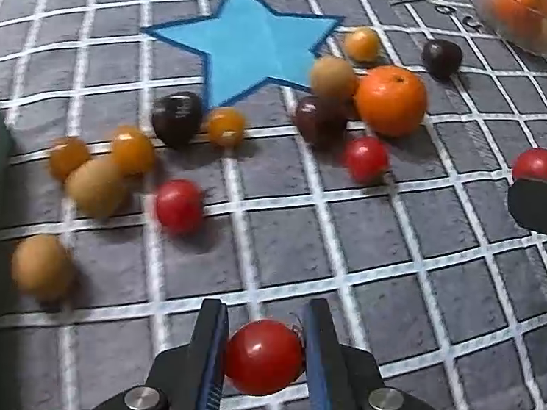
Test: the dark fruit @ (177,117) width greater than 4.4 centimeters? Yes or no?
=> no
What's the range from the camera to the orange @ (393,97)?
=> approximately 22 centimeters
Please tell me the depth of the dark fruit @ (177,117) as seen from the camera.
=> approximately 21 centimeters
